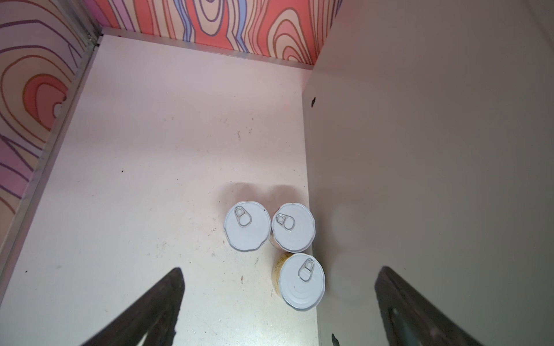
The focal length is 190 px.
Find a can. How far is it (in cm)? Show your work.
Location: (247, 225)
Opposite edges: (223, 226), (270, 226)
Size in the image = 270 - 223 = 47 px
Real size ≈ 7.3 cm
Depth = focal length * real size / size in the image = 190 * 7.3 / 47 = 29.5 cm
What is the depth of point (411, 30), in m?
0.17
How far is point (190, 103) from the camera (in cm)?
42.1
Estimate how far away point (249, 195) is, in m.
0.38
